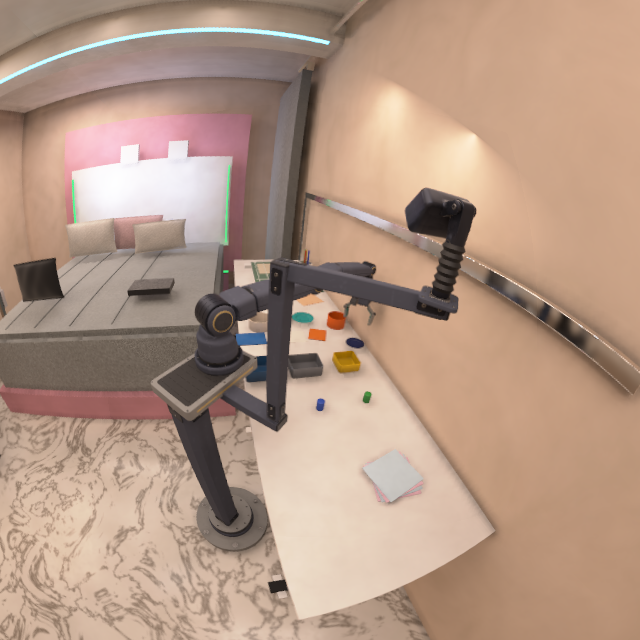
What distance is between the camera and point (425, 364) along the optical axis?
2.771ft

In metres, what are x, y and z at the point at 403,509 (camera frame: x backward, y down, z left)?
(-0.576, 0.489, -0.216)

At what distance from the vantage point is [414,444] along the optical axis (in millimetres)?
774

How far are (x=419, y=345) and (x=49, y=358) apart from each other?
6.708ft

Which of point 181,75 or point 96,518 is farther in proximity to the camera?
point 181,75

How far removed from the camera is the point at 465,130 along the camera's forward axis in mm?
567

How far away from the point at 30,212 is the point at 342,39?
4.149m

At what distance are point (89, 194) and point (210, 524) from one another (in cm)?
342.1

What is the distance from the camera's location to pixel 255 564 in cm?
90.5

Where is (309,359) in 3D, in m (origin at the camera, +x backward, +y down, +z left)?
(-1.077, 0.155, 0.041)

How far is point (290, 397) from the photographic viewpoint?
90.5 cm

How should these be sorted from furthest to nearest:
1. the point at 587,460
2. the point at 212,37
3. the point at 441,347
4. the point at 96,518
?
the point at 212,37 → the point at 96,518 → the point at 441,347 → the point at 587,460

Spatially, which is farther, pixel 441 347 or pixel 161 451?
pixel 161 451

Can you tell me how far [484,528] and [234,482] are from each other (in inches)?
49.29

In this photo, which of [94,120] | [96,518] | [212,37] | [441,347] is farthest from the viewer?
[94,120]

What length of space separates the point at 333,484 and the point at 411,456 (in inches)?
10.20

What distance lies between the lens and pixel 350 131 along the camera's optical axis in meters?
1.226

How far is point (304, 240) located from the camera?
208.4cm

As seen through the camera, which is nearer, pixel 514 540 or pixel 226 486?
pixel 514 540

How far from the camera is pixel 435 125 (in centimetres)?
67.0

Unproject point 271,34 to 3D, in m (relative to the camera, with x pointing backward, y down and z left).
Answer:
(-1.019, -1.734, 0.295)

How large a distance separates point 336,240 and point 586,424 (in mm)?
1411

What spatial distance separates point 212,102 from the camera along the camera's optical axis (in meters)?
2.335
